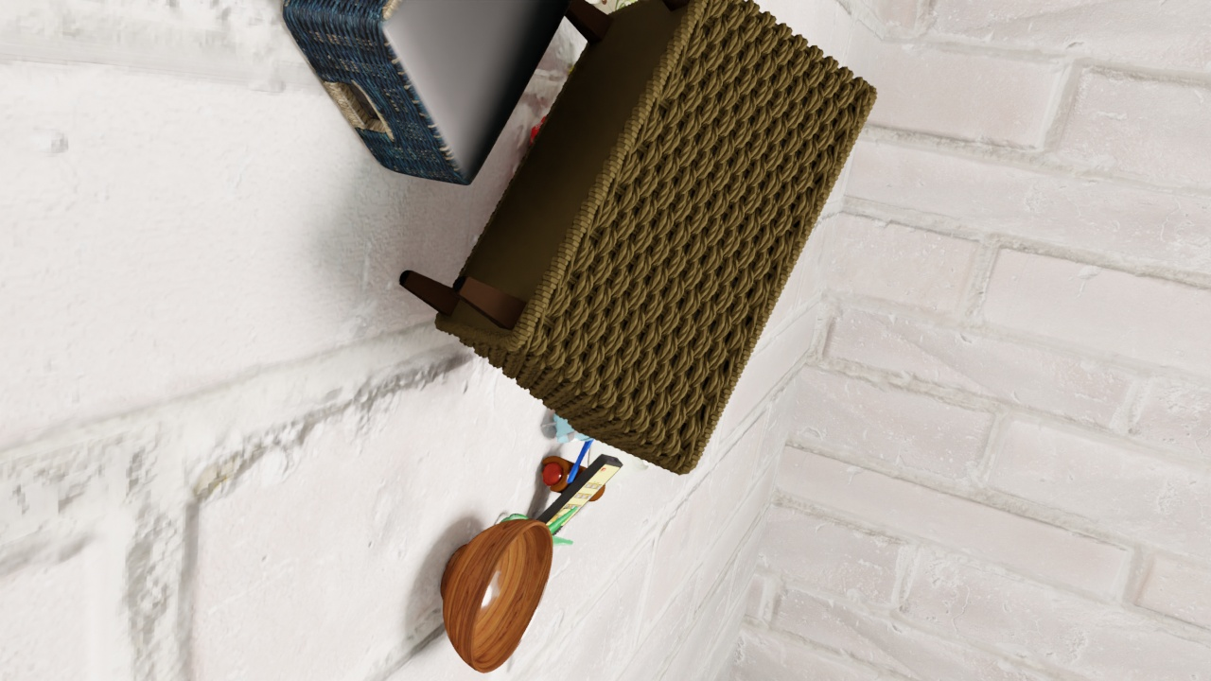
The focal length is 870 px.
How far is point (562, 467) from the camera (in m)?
1.01
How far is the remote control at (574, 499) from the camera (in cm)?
98.8
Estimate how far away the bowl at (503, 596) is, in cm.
83.3
